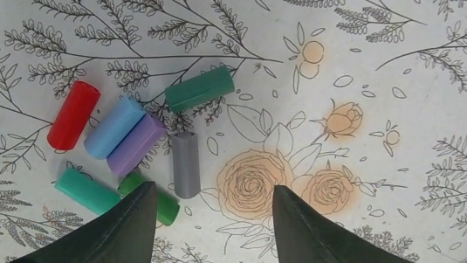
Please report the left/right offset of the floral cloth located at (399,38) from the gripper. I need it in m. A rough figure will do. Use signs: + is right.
+0.09
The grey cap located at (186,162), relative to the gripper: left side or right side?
left
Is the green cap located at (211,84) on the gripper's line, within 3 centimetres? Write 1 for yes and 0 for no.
1
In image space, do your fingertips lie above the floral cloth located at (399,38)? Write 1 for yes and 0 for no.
0
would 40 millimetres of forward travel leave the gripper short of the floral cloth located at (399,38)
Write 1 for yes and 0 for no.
1
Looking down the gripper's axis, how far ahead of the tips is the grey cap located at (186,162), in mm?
25
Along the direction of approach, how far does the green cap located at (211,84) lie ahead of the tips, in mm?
47
